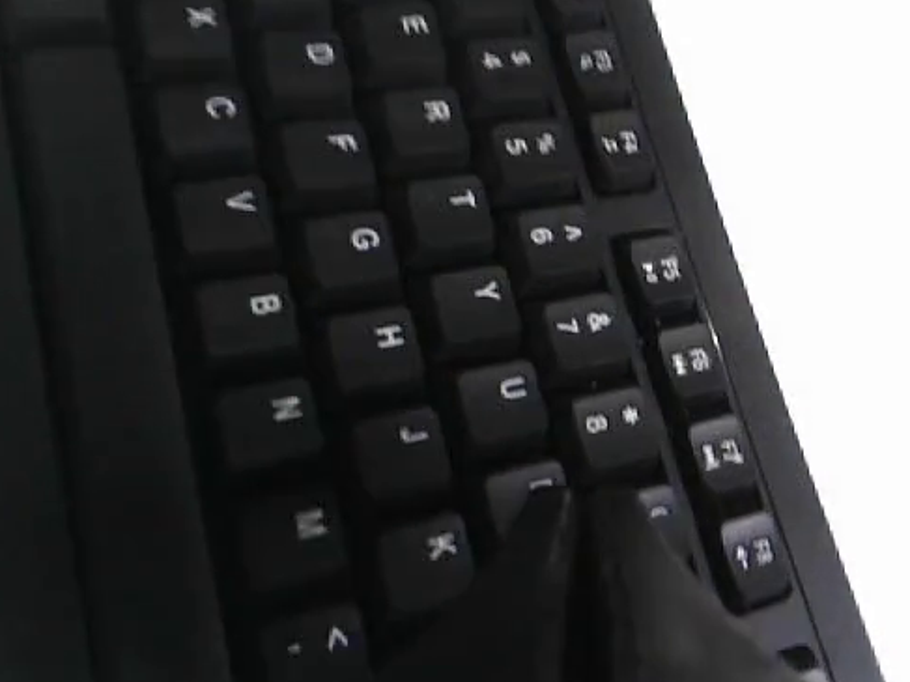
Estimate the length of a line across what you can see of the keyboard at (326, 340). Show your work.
Real span ≈ 12.5 cm
Endpoints: (47, 383), (738, 278)
Span in the image = sqrt((738 - 47)^2 + (383 - 278)^2) = 699 px
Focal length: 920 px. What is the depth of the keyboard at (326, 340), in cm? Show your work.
Depth = focal length * real span / span in the image = 920 * 12.5 / 699 = 16.5 cm
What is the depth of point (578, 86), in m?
0.188
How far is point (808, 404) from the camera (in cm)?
20.9
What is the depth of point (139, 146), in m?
0.160
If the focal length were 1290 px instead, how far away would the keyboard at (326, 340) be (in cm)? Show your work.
Depth = focal length * real span / span in the image = 1290 * 12.5 / 699 = 23.1 cm
